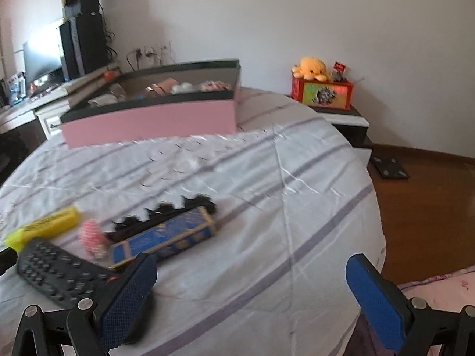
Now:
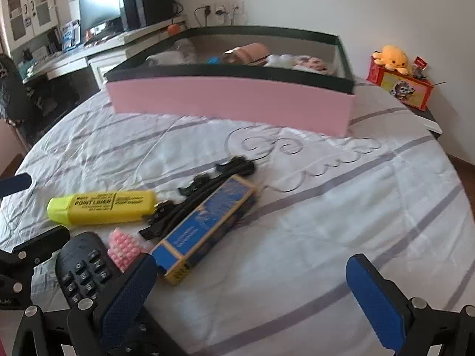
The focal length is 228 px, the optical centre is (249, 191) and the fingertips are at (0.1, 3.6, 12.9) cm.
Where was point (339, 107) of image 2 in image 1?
[226, 111]
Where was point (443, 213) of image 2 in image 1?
[321, 162]
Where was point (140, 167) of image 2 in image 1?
[91, 178]
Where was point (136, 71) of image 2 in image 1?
[82, 112]
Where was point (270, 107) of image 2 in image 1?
[179, 123]
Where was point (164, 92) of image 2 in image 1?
[104, 126]
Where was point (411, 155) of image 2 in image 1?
[293, 132]
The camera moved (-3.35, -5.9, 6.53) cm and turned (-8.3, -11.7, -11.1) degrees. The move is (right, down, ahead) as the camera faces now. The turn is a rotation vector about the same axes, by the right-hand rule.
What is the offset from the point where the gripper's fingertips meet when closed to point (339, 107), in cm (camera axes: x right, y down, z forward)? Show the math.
Match in image 1: (226, 111)
Lens distortion: too large to triangulate
Depth ≈ 17.6 cm
Right of the camera ≈ 7.8 cm
Down from the camera ≈ -7.3 cm
Offset = (right, down, depth) − fingertips = (7.8, -7.3, 17.6) − (0.1, 3.6, 12.9) = (7.7, -10.9, 4.7) cm
If I closed now, would that point be between the fingertips? no
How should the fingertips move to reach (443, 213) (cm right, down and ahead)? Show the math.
Match in image 1: (321, 162)
Lens distortion: too large to triangulate
Depth ≈ 13.4 cm
Right of the camera ≈ 15.9 cm
Down from the camera ≈ 1.8 cm
Offset = (right, down, depth) − fingertips = (15.9, 1.8, 13.4) − (0.1, 3.6, 12.9) = (15.8, -1.8, 0.5) cm
If I closed now, would that point be between the fingertips? no
